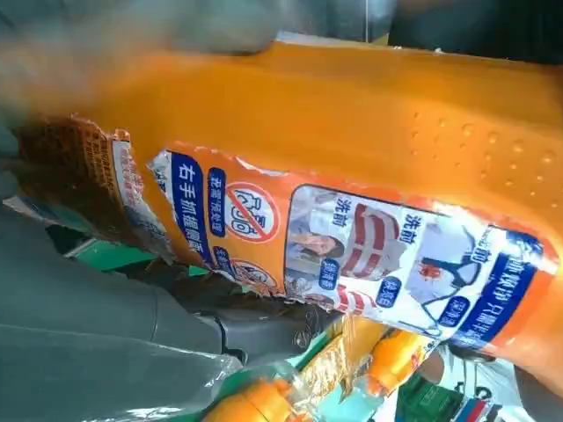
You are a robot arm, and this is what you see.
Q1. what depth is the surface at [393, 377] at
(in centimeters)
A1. approximately 57.4 centimeters

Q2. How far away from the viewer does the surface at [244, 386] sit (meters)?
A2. approximately 0.373 meters

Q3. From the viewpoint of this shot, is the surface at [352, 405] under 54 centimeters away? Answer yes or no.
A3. no

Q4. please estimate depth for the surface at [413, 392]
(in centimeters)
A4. approximately 229.6 centimeters

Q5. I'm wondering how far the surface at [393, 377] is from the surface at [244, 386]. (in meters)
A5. approximately 0.299 meters

